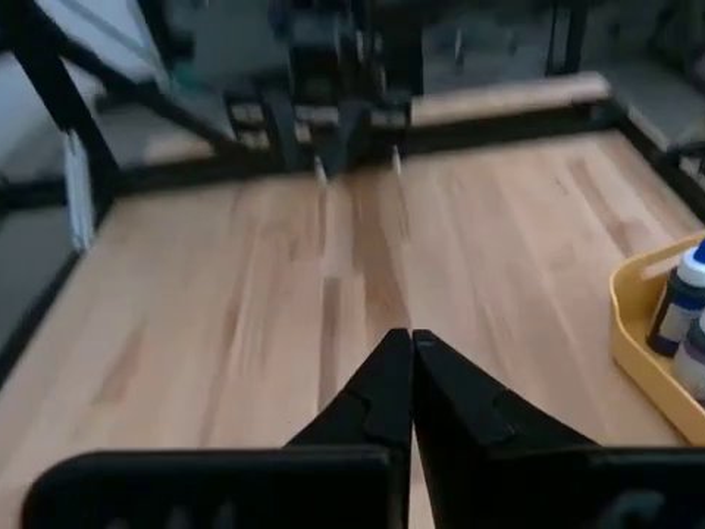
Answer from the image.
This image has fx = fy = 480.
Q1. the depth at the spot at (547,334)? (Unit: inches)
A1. 16 in

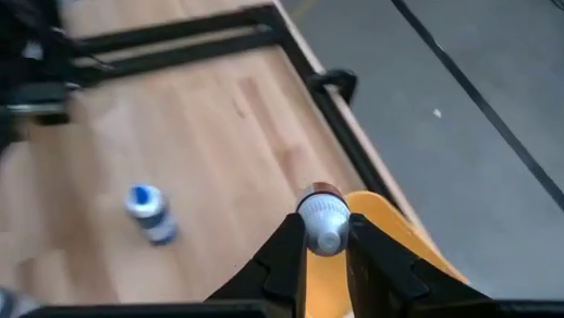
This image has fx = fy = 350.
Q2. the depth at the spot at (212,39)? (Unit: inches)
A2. 23 in

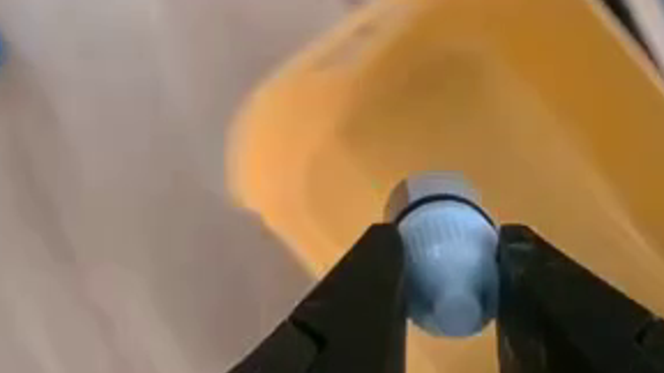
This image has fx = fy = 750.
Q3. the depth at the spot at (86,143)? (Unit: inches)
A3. 13 in

